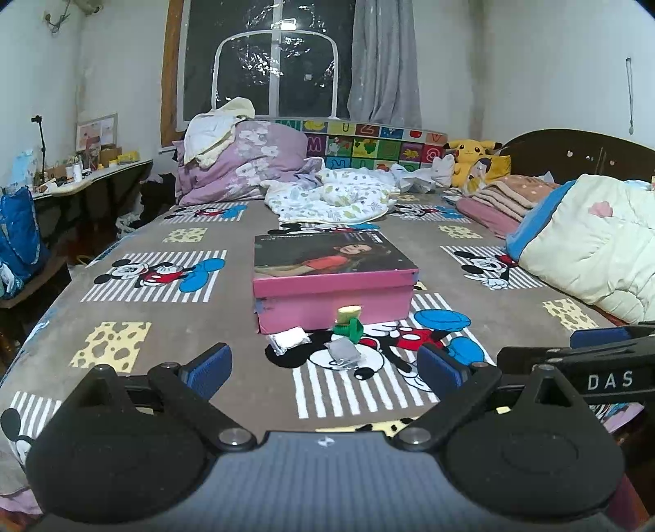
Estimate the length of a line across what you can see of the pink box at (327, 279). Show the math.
Physical size ≈ 29.1 cm
Opposite edges: (253, 285), (417, 273)
Size in the image = √((417 - 253)² + (285 - 273)²) = 164 px
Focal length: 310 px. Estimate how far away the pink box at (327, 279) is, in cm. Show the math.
Distance = focal length × physical size / size in the image = 310 × 29.1 / 164 = 55.0 cm
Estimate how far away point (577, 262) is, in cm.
65.7
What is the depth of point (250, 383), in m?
0.424
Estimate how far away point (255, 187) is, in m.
1.438
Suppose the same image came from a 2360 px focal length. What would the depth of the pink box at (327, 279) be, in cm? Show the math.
Distance = focal length × physical size / size in the image = 2360 × 29.1 / 164 = 418.8 cm
